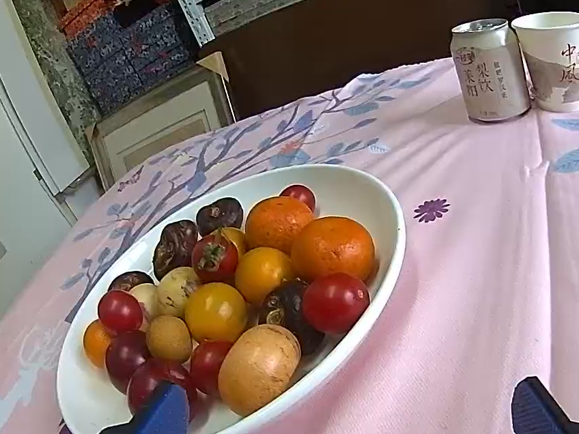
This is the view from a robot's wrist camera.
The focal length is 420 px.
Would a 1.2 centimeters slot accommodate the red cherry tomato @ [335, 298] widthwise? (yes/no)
No

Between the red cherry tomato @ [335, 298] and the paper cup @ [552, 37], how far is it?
My estimate is 28.5 centimeters.

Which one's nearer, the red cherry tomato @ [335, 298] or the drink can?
The red cherry tomato is nearer.

